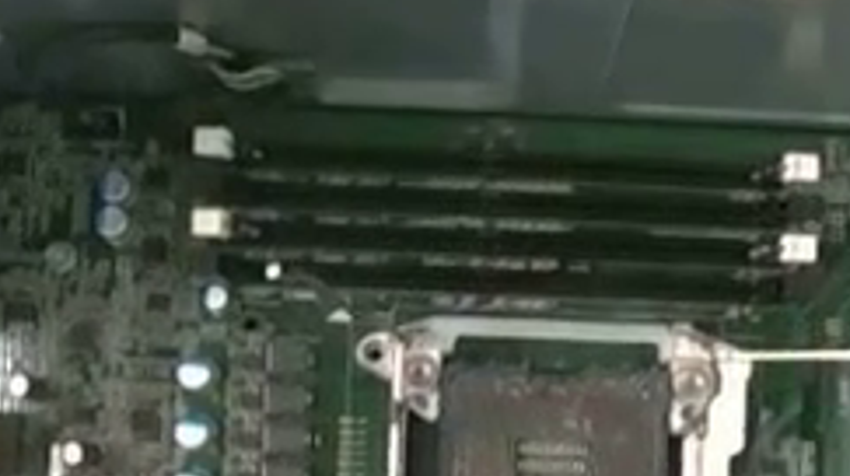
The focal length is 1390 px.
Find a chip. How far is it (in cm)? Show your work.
Pixel: (550, 456)
Edge pixels: (443, 466), (667, 470)
Span in pixels = sqrt((667 - 443)**2 + (470 - 466)**2) = 224 px
True span ~ 5.8 cm
Distance from the camera = focal length * true span / span in pixels = 1390 * 5.8 / 224 = 36.0 cm
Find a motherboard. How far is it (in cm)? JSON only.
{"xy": [435, 442], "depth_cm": 35.8}
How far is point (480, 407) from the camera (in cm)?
35.9
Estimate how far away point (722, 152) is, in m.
0.364
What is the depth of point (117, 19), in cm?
29.7
